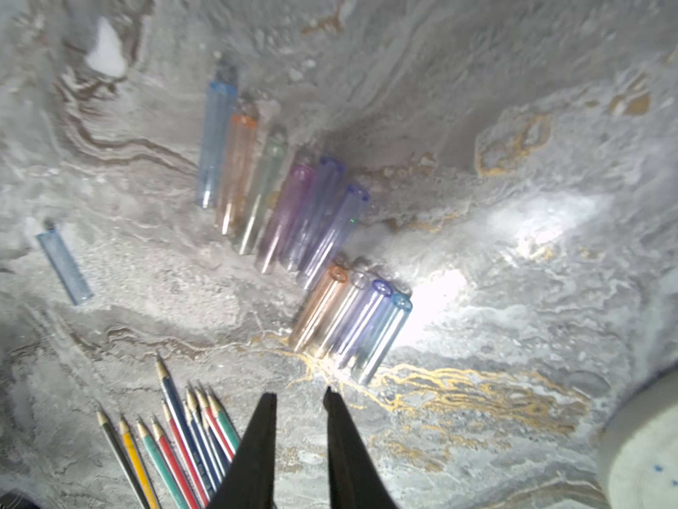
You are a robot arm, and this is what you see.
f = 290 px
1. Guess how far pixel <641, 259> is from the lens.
0.10 meters
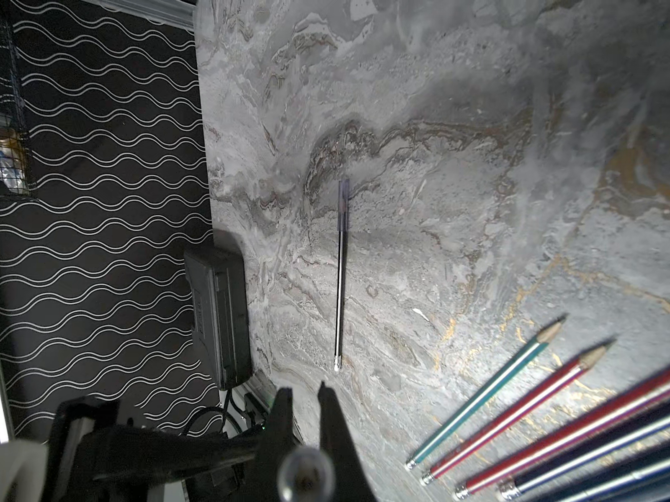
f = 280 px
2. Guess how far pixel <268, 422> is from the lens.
0.08 meters
